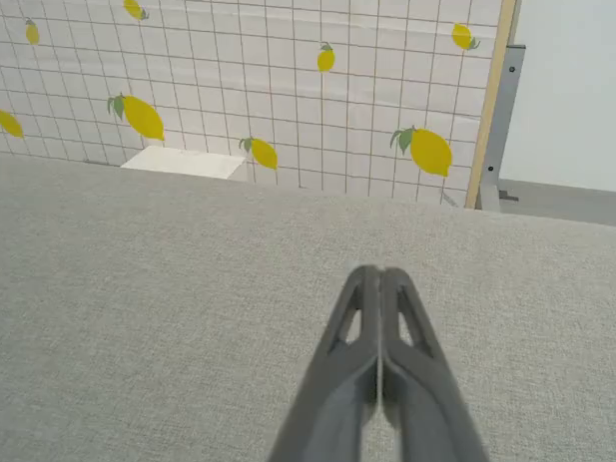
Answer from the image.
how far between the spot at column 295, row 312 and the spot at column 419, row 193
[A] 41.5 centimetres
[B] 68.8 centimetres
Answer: [B]
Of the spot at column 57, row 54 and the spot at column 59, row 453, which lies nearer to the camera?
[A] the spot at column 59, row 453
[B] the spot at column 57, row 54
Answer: [A]
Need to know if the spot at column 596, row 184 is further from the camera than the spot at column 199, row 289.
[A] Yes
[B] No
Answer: [A]
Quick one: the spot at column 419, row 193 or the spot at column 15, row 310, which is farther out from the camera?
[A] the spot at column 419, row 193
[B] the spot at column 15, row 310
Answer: [A]
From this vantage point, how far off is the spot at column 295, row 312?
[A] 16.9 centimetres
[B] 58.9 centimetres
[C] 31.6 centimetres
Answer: [C]
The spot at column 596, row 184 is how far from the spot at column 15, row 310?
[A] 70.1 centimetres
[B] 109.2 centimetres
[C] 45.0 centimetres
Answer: [B]
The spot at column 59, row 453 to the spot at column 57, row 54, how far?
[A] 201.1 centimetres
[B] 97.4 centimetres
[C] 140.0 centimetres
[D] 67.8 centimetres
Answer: [B]
